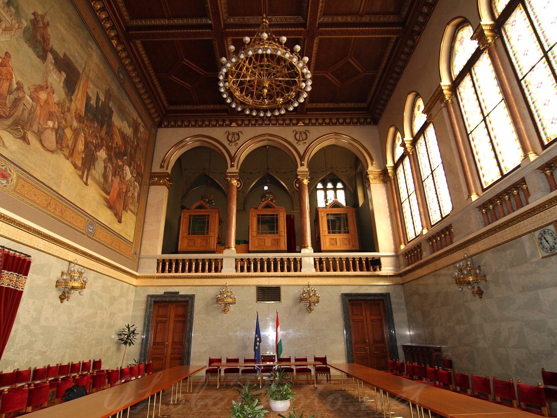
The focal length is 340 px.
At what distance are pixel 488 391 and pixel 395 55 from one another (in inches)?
363

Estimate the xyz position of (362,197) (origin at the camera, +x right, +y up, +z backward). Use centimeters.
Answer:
(382, 51, -1578)

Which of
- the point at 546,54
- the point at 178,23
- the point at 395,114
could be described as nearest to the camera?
the point at 546,54

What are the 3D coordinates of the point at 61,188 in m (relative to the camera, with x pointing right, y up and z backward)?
(-4.44, 0.43, -6.87)

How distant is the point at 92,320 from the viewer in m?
7.87

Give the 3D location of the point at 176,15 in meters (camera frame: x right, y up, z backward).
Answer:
(-2.85, 5.40, -9.50)

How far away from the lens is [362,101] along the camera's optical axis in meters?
13.0

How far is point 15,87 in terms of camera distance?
5.73 metres

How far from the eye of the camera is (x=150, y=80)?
1129 cm

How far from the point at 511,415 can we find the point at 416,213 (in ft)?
24.0

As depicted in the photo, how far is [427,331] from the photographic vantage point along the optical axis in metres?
9.01

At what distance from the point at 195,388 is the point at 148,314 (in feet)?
10.4

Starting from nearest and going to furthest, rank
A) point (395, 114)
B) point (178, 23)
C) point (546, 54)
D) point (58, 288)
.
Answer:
point (546, 54)
point (58, 288)
point (178, 23)
point (395, 114)

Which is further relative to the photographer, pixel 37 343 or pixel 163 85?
pixel 163 85

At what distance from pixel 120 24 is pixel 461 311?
11.1 m

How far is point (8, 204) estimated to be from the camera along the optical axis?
5.43 m

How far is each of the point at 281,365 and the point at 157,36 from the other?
9.57m

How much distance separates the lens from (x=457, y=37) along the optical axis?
7990 mm

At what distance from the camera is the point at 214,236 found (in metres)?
12.8

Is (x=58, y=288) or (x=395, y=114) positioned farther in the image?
(x=395, y=114)

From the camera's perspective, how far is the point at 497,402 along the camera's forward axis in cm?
538

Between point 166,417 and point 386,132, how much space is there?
1059 centimetres

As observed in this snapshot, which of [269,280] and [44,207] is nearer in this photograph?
[44,207]
